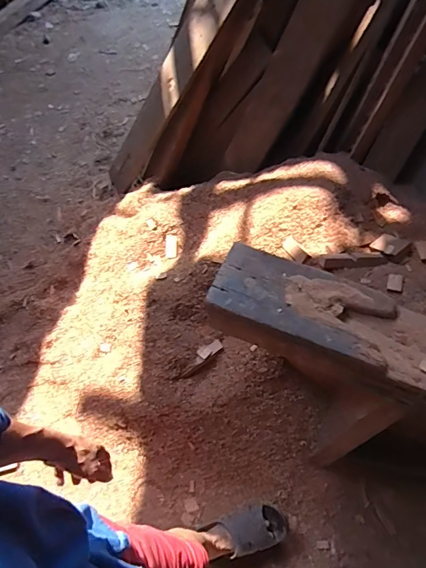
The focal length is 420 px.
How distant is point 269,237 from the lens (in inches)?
51.62

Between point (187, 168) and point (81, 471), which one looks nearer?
point (81, 471)

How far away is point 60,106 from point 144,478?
5.963 ft

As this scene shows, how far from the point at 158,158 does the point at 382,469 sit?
1414mm

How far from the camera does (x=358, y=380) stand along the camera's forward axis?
873mm

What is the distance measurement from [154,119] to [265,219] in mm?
717

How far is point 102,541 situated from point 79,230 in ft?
4.501

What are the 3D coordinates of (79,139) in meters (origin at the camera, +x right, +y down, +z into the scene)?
(-0.648, -0.703, 2.027)

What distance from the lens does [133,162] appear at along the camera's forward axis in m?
1.798

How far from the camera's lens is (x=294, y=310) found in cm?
86.3

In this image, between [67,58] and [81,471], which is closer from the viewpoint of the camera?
[81,471]

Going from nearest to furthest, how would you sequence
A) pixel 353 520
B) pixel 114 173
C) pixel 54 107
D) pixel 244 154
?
pixel 353 520 < pixel 244 154 < pixel 114 173 < pixel 54 107

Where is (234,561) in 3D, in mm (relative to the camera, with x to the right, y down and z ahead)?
(61, 795, 1195)

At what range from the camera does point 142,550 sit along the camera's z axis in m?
0.649

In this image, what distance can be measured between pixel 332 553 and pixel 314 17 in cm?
157.6

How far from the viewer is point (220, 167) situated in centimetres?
167.4

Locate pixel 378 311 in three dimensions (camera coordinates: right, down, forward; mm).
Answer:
(348, 59, 874)

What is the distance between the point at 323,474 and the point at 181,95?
140.0cm

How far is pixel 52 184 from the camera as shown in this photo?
1.883m

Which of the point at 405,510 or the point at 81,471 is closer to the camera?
the point at 81,471

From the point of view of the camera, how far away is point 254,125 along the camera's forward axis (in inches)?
61.96

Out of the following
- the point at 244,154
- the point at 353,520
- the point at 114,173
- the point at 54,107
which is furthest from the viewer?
the point at 54,107

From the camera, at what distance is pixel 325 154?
1439mm
